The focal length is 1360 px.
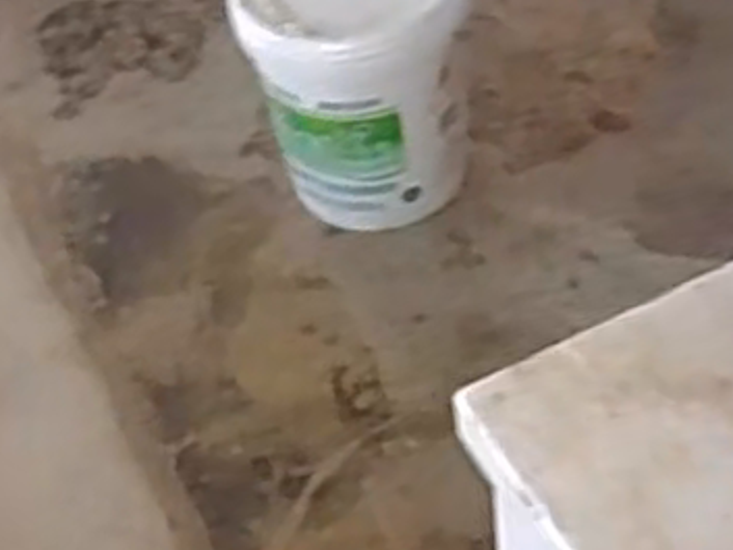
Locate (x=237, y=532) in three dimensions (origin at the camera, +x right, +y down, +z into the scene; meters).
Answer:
(-0.154, 0.309, 1.618)

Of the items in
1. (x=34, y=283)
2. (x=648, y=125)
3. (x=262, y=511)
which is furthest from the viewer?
(x=648, y=125)

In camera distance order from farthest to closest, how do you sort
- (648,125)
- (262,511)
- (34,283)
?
1. (648,125)
2. (34,283)
3. (262,511)

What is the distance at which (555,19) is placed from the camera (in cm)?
223.6

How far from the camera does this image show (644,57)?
213.4 cm

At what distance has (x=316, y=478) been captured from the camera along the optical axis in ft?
5.37

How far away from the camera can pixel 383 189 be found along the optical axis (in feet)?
6.02

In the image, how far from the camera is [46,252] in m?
1.91

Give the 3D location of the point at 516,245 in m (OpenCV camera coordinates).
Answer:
(0.204, -0.039, 1.867)

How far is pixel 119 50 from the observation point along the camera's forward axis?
221.2 centimetres

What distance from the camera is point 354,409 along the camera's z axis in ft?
5.65

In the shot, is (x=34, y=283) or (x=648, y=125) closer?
(x=34, y=283)

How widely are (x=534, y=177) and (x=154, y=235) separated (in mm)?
560

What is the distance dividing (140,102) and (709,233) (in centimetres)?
87.8

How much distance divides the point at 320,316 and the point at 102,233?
36.8 centimetres

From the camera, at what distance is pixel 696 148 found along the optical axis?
6.582 feet

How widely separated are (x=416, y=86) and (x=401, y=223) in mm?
232

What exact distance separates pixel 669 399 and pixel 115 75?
160.5 centimetres

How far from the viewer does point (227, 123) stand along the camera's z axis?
203.4 cm

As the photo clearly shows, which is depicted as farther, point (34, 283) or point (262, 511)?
point (34, 283)

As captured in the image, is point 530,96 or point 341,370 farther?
point 530,96

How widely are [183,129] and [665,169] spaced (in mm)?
710

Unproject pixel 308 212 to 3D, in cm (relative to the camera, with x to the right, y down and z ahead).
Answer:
(-8.1, -8.6, 191.9)
